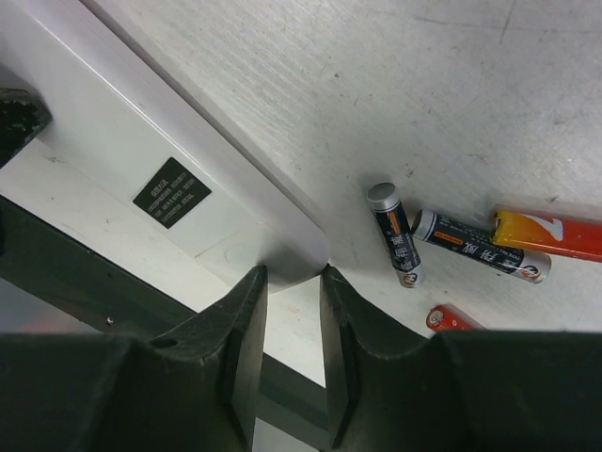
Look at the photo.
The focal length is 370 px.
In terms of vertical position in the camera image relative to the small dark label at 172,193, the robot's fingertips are further down.
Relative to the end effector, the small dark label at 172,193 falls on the left.
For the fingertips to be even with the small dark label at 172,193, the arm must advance 0.009 meters.
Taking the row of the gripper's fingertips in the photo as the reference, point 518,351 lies below it.
